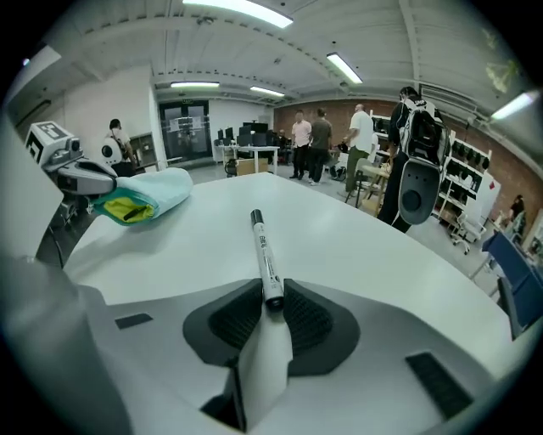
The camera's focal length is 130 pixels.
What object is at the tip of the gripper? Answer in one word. Marker
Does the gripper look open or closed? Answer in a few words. Closed on an object
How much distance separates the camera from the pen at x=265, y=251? 14.0 centimetres
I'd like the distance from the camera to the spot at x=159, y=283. 10.2 centimetres
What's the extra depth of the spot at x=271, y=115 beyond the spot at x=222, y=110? 93.8 centimetres
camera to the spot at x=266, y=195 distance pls 29.4 centimetres
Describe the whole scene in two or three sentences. A wide-angle view looks across a white tabletop with a black-and-white marker in the foreground and a light teal fabric item with a yellow-green interior to the left. Beyond the table is a workshop-like room with several people standing, desks, shelves and a brick wall. Long ceiling lights brighten the space.
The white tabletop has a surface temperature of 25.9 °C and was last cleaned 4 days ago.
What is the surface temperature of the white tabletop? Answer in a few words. 25.9 °C
